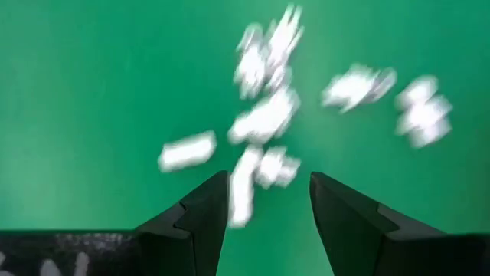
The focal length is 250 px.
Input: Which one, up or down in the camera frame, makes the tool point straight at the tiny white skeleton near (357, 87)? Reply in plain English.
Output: In my own camera frame, to point at the tiny white skeleton near (357, 87) I have to go up.
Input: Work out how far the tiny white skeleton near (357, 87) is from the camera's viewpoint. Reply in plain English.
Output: The tiny white skeleton near (357, 87) is at a depth of 17 centimetres.
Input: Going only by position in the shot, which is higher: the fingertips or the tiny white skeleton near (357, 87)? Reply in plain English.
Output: The tiny white skeleton near (357, 87) is higher in the shot.
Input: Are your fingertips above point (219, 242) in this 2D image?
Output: Yes.
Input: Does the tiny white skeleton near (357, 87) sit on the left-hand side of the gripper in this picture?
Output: no
